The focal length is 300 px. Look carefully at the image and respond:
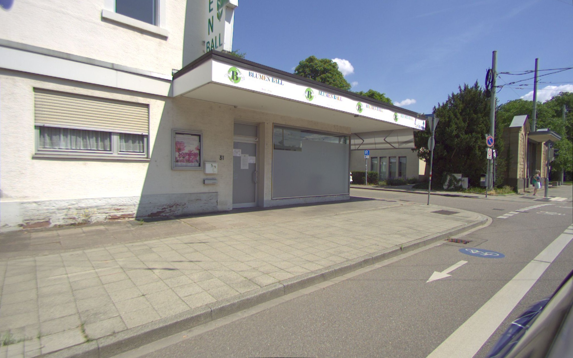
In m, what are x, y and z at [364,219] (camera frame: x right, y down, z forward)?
(2.24, 1.17, 8.13)

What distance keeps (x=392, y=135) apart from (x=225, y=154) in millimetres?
8388

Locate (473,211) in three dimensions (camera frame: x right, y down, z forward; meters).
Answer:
(6.76, 1.24, 10.50)

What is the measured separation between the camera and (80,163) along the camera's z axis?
6.45 m

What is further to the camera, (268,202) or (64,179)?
(268,202)

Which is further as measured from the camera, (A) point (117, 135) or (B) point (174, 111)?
(B) point (174, 111)

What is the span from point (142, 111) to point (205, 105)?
1693mm

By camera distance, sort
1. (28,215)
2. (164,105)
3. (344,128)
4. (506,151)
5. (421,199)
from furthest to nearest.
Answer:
(506,151)
(421,199)
(344,128)
(164,105)
(28,215)

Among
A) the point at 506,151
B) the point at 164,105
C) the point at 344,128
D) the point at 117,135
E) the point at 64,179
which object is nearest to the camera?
the point at 64,179

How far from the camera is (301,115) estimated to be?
10.6 meters

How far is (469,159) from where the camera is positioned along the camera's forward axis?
1933cm

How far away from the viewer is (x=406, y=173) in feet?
90.2

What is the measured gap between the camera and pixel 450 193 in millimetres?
17985

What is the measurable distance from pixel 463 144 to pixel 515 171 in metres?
4.80

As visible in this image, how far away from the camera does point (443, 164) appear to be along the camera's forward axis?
20.7 meters

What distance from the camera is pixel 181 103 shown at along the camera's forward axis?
7856mm

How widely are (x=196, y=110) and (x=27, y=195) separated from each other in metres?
4.09

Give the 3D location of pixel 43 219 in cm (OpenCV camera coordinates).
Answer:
(-487, 86, 603)

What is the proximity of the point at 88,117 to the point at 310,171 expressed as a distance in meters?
7.13

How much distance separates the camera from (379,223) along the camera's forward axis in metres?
7.71

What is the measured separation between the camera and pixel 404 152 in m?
28.6

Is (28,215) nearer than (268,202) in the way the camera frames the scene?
Yes

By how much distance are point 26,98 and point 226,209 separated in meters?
5.08
